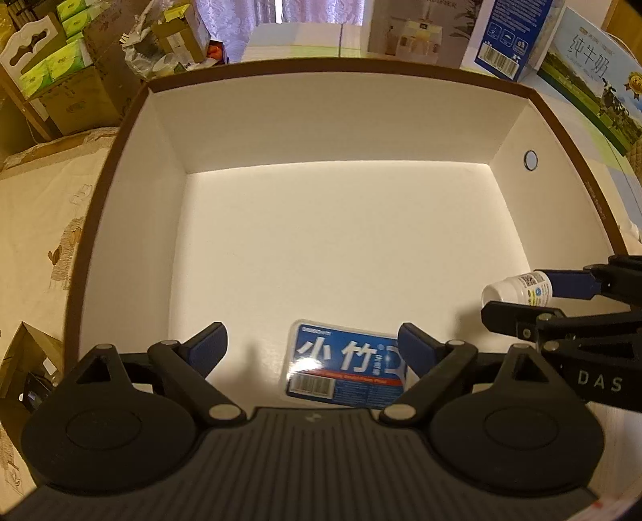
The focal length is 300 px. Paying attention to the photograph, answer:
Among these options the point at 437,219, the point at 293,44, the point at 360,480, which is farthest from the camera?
the point at 293,44

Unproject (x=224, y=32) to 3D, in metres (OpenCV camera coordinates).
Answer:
(-0.416, -1.025, 1.066)

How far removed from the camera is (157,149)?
194 millimetres

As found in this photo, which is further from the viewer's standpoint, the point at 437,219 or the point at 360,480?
the point at 437,219

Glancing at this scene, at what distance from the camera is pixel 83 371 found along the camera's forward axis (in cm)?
6.5

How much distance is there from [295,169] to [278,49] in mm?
257

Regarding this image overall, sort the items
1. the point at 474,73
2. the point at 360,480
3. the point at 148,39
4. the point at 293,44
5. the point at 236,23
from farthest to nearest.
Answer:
the point at 236,23 → the point at 148,39 → the point at 293,44 → the point at 474,73 → the point at 360,480

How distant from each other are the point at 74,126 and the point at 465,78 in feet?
3.400

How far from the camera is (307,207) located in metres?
0.252

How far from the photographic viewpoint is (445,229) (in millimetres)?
247

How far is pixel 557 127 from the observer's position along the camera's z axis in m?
0.171

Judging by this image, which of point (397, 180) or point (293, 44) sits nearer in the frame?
point (397, 180)

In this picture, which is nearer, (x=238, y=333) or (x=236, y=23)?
(x=238, y=333)

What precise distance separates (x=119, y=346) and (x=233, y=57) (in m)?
1.430

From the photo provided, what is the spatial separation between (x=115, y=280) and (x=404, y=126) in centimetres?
24.4

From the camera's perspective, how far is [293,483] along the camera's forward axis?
0.040 metres

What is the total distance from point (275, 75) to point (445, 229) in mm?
187

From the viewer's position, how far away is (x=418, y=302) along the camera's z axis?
0.220m

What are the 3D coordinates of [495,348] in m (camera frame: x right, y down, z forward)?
(0.149, 0.078, 0.204)

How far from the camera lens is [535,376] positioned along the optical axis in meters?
0.067

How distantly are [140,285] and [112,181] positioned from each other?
6.8 centimetres

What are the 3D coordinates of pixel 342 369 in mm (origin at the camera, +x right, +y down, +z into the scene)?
(17, 70, 169)

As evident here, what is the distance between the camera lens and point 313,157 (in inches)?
10.45
